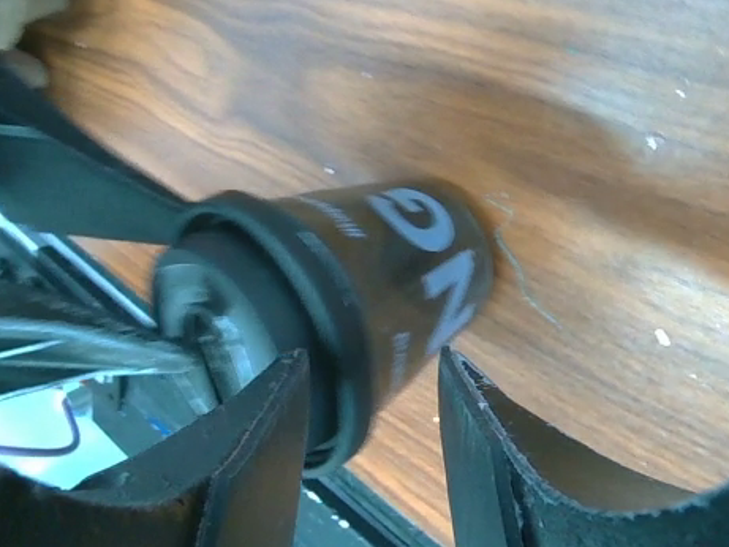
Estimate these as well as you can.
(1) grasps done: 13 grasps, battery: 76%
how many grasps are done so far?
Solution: 13 grasps
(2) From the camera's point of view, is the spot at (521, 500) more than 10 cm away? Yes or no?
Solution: No
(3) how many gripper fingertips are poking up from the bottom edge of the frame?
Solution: Two dark fingertips are visible at the bottom.
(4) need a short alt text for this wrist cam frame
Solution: A dark cylinder with pale lettering lies on a wood-grain surface near black gripper fingers.
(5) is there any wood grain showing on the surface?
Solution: Yes, it's clearly visible.
